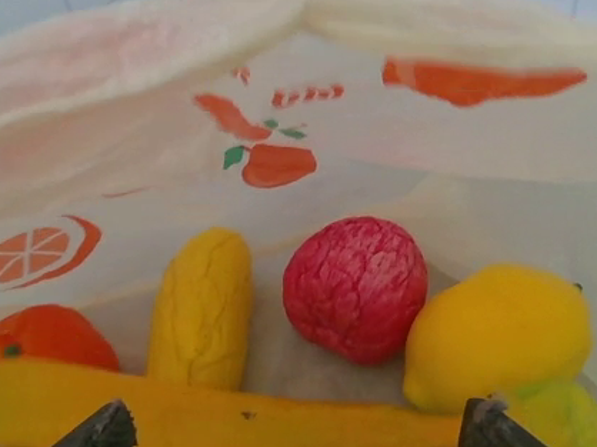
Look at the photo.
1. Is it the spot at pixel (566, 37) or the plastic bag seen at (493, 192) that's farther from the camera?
spot at pixel (566, 37)
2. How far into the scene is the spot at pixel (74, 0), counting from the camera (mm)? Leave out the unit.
556
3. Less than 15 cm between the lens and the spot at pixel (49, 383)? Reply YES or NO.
NO.
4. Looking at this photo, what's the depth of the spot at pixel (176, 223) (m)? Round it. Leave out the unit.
0.38
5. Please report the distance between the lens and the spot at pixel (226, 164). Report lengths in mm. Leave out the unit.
411
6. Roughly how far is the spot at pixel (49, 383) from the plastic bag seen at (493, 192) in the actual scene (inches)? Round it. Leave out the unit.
11
